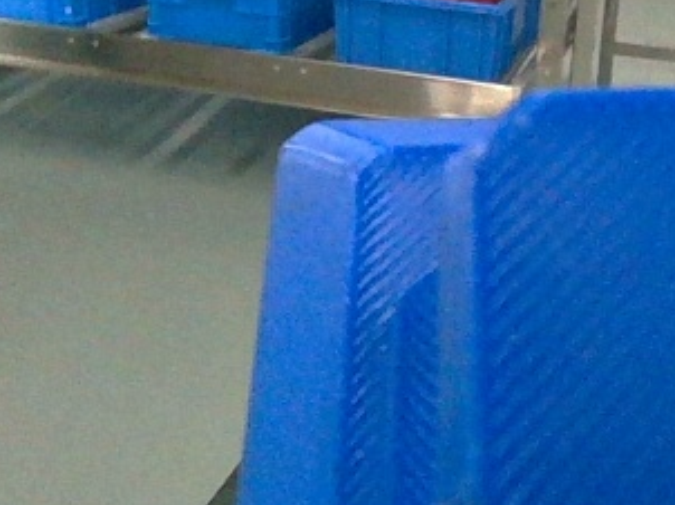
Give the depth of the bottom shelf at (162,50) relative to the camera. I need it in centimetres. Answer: roughly 192 centimetres
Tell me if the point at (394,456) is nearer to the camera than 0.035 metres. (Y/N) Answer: N
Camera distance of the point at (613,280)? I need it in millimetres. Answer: roughly 63 millimetres
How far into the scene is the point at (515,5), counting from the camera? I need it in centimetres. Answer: roughly 169 centimetres
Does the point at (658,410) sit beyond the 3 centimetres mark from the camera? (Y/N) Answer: Y
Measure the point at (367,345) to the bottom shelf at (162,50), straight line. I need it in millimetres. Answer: roughly 1919 millimetres
